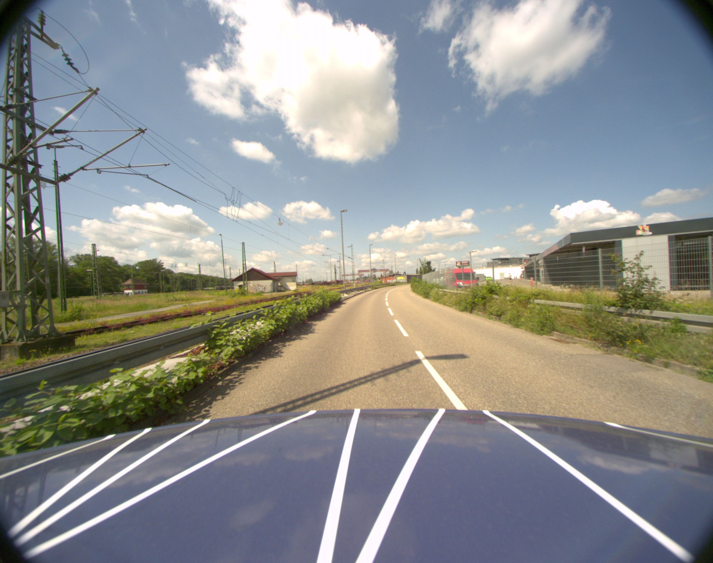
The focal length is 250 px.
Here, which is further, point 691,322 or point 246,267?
point 246,267

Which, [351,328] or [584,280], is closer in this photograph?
[351,328]

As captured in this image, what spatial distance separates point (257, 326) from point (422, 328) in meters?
5.40

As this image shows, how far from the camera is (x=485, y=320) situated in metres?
9.40

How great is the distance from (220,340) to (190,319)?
46.9 ft

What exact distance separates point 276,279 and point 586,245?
66.8 meters

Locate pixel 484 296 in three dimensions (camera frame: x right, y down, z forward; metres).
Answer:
(5.33, 0.52, 10.51)

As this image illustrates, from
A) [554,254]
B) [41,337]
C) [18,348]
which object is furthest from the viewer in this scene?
[554,254]

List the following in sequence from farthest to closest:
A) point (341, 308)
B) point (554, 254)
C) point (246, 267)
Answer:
1. point (246, 267)
2. point (554, 254)
3. point (341, 308)

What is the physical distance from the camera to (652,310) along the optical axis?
4894 mm

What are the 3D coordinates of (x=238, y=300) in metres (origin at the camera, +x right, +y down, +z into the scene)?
(-15.86, 2.13, 33.18)

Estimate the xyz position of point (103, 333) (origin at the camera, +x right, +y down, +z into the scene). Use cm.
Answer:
(-1218, 234, 1200)

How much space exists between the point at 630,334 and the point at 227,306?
25.7 m

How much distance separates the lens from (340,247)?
125 feet

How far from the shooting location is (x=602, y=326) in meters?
5.39

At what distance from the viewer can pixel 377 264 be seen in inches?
2727

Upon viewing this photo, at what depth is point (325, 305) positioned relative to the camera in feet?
42.2

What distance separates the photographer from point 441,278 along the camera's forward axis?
23425 mm

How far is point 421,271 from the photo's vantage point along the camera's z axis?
177ft

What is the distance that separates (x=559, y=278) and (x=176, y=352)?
13876 millimetres

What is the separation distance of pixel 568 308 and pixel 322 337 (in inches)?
278

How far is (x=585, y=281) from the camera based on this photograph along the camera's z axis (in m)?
10.1

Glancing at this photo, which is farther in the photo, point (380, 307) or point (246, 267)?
point (246, 267)
